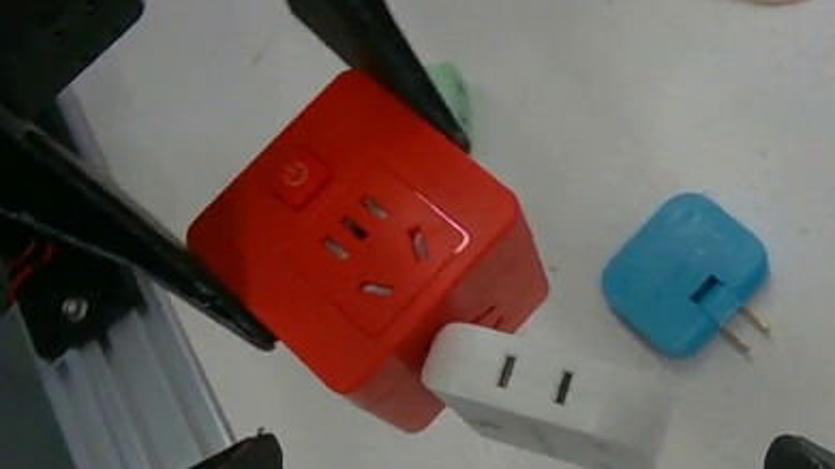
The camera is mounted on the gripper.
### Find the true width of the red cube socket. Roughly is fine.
58 mm

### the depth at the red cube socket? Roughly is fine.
192 mm

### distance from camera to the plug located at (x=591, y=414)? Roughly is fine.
176 mm

